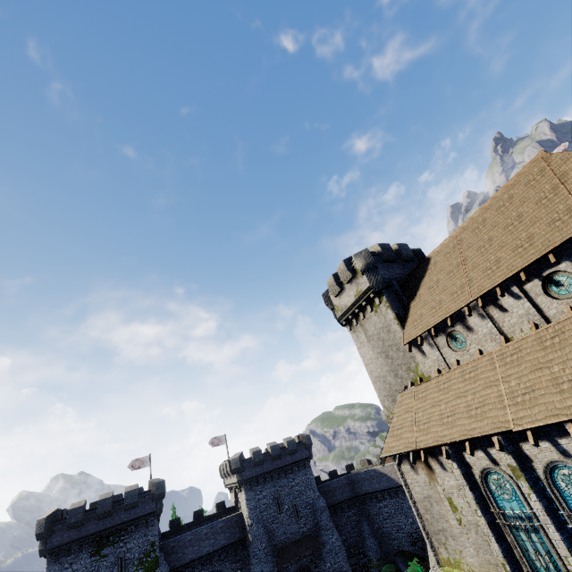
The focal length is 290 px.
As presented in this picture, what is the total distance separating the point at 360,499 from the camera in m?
40.7

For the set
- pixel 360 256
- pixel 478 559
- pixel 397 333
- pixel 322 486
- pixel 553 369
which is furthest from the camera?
pixel 322 486

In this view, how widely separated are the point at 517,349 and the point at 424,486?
9671mm

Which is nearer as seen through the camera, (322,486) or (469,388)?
(469,388)

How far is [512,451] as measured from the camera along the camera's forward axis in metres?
12.1

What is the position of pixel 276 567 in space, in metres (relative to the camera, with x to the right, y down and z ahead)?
(-1.06, 31.82, 32.38)

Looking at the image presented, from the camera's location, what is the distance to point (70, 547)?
2859 centimetres

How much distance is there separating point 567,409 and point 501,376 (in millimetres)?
2960

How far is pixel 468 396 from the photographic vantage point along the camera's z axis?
14.5 m

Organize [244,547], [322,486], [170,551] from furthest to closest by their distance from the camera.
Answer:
[322,486] → [244,547] → [170,551]

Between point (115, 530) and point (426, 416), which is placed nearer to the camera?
point (426, 416)

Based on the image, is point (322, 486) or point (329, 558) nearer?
point (329, 558)

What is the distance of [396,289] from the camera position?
2300cm

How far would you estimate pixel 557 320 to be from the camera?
13.1 metres

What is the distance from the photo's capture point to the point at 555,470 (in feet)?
36.3

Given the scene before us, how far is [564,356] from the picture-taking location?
11.1 meters

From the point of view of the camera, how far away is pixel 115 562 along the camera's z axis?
95.9ft

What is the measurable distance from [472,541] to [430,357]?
9.21m

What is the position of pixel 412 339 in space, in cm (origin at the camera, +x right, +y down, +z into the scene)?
(871, 366, 1969)

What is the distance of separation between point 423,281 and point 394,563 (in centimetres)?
3864

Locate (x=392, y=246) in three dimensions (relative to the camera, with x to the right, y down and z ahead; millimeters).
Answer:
(9733, -3624, 26062)

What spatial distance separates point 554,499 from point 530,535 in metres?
2.44

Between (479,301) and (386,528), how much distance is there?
3857 centimetres
